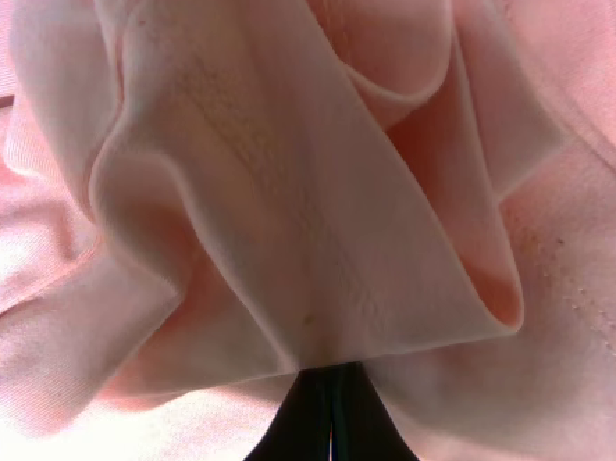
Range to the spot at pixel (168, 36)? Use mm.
72 mm
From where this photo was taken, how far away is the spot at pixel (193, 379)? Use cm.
9.9 cm
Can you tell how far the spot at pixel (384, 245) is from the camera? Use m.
0.079 m
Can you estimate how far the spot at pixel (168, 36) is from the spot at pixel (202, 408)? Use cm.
8.0 cm
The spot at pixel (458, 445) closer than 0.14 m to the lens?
Yes
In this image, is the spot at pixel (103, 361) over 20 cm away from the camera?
No
